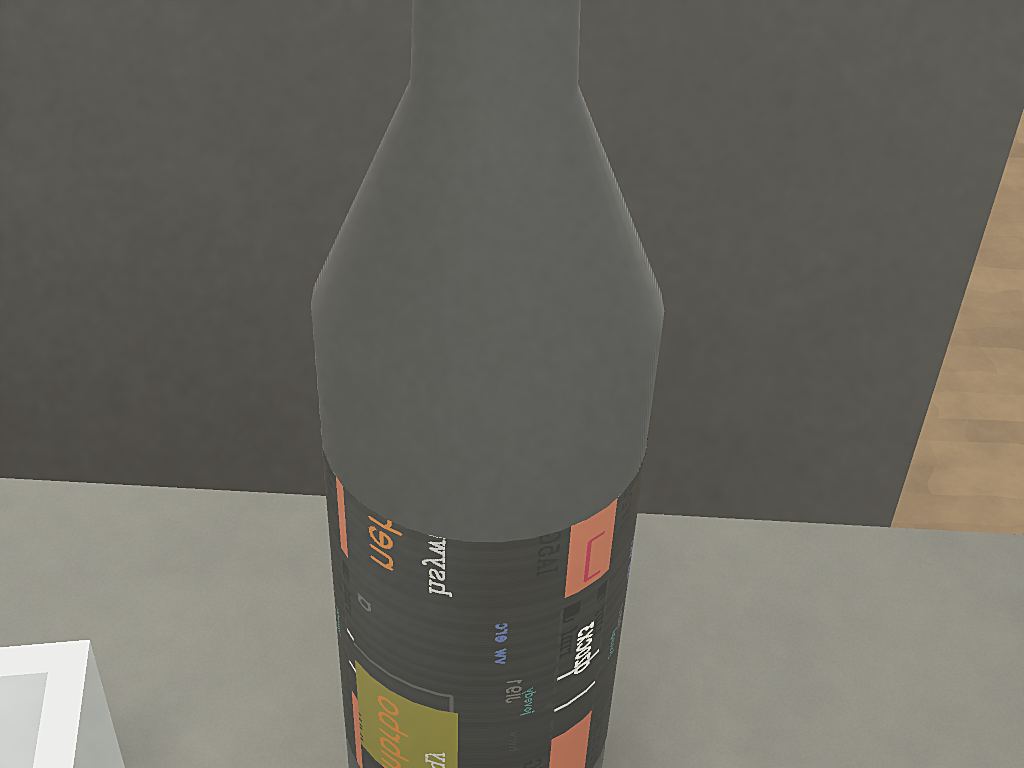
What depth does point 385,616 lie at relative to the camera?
0.996 ft

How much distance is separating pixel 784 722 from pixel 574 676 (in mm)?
133

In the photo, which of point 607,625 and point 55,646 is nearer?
point 607,625

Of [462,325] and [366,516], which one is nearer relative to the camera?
[462,325]

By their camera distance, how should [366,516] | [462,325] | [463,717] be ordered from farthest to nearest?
[463,717], [366,516], [462,325]

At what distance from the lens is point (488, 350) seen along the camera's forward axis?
0.822 ft

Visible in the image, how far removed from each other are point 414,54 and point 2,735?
226mm

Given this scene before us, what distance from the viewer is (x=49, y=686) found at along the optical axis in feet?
1.101

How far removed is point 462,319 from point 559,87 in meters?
0.047

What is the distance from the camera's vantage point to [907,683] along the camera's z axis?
1.438ft

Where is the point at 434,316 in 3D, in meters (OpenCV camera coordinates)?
(-0.015, -0.013, 0.250)

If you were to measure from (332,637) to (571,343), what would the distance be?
0.736 ft

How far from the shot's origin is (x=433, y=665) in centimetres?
30.7

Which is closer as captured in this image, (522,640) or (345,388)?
(345,388)

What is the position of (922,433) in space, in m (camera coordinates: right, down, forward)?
(0.461, 0.056, 1.472)

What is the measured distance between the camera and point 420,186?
0.245 metres

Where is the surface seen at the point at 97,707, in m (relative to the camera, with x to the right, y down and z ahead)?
(-0.111, 0.087, 0.352)

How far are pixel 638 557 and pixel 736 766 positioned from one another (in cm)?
9.0

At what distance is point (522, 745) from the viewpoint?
1.076 ft

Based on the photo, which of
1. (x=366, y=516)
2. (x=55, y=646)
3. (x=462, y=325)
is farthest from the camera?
(x=55, y=646)

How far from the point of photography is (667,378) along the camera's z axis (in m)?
0.810

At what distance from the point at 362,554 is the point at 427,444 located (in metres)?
0.047

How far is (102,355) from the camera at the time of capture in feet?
2.683
